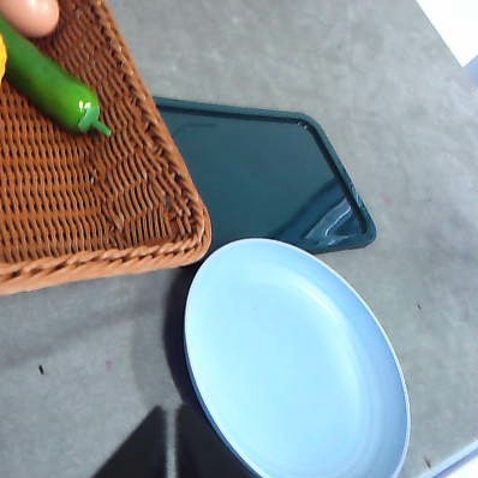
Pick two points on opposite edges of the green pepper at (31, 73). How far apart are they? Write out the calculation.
Actual span ≈ 3.1 cm
Edge pixels: (18, 89), (47, 55)
Span in pixels = √((47 − 18)² + (89 − 55)²) = 45 px
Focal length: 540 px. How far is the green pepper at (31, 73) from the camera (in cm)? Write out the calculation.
Distance from the camera = focal length × actual span ÷ span in pixels = 540 × 3.1 ÷ 45 = 37.2 cm
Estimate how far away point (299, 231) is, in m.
0.504
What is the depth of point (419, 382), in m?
0.489
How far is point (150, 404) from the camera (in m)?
0.342
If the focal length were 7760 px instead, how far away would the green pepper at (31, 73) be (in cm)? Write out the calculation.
Distance from the camera = focal length × actual span ÷ span in pixels = 7760 × 3.1 ÷ 45 = 534.6 cm
